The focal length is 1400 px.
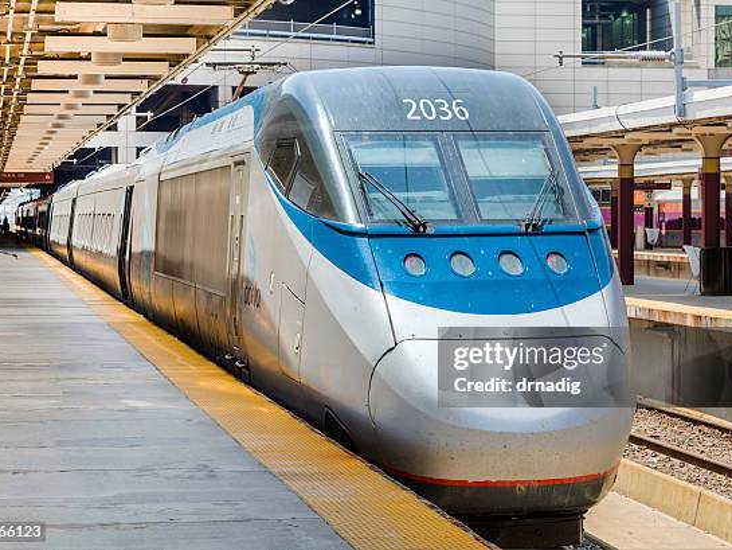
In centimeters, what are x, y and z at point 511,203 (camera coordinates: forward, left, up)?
(935, -97, 47)

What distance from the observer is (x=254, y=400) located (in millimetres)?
10811

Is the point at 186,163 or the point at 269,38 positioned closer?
the point at 186,163

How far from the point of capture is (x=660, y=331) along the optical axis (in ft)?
76.1

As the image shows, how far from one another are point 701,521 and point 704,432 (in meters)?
5.32

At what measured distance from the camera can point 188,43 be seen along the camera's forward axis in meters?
15.4

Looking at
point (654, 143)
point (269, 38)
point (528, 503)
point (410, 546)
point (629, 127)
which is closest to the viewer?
point (410, 546)

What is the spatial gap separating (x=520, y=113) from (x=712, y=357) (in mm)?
12219

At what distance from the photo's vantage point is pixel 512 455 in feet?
26.2

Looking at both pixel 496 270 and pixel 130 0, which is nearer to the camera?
pixel 496 270

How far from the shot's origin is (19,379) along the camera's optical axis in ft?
42.1

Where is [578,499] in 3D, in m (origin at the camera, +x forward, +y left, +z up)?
(8.33, -1.26, -1.33)

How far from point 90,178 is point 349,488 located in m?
27.8

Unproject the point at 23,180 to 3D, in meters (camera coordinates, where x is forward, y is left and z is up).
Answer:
(54.73, 13.35, 3.67)

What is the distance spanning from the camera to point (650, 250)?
6389cm

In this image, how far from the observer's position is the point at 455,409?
797 centimetres

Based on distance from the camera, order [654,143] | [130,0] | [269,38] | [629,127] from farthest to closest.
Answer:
1. [269,38]
2. [654,143]
3. [629,127]
4. [130,0]

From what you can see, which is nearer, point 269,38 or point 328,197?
point 328,197

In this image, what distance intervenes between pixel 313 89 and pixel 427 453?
3188mm

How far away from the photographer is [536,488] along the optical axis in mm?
8150

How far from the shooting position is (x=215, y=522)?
700 centimetres

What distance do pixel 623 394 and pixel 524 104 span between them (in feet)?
8.47

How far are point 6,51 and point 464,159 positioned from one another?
8242 mm
